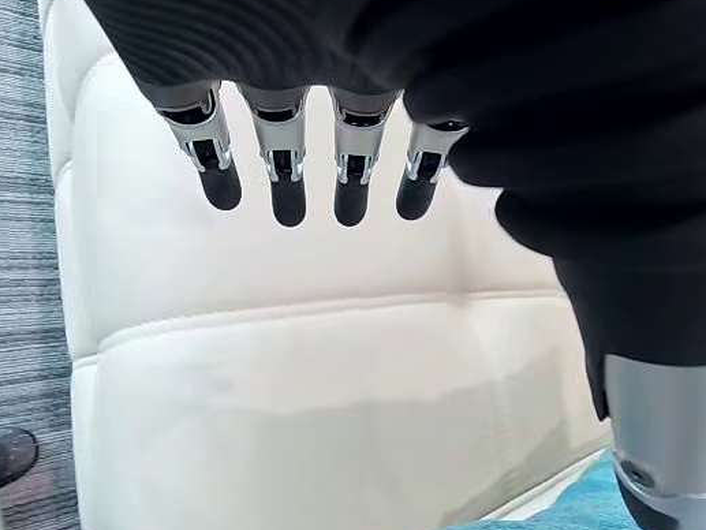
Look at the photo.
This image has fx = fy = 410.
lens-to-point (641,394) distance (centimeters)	7
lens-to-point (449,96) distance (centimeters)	6
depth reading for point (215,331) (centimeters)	26
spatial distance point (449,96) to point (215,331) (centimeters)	24
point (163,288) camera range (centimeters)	28
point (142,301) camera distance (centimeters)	28
